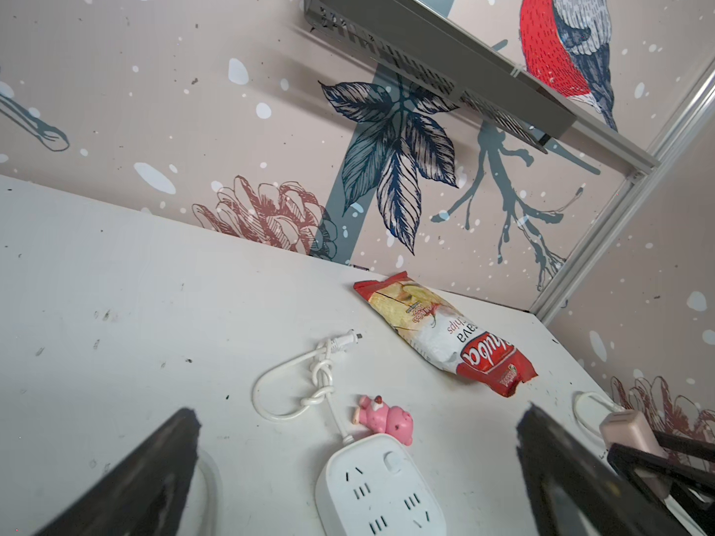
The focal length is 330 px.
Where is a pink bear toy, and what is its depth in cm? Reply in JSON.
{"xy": [386, 420], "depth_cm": 36.1}
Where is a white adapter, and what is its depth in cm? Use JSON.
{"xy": [373, 493], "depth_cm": 28.4}
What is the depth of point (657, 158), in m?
0.727
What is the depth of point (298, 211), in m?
0.617
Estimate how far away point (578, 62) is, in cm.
61.9
